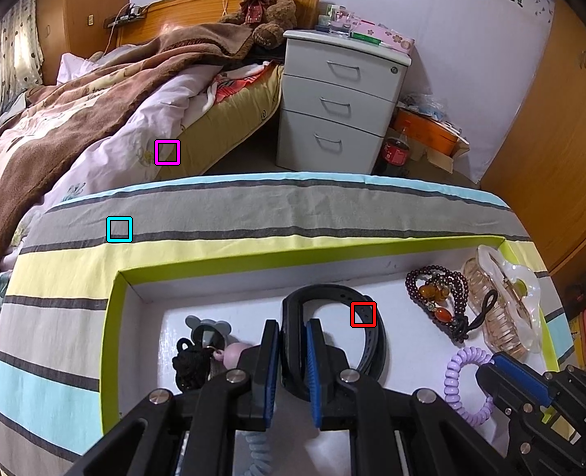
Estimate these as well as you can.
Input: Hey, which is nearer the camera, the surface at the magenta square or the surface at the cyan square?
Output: The surface at the cyan square.
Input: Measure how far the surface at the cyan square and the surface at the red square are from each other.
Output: Roughly 7.1 inches.
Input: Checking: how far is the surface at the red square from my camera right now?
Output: Roughly 5.0 inches.
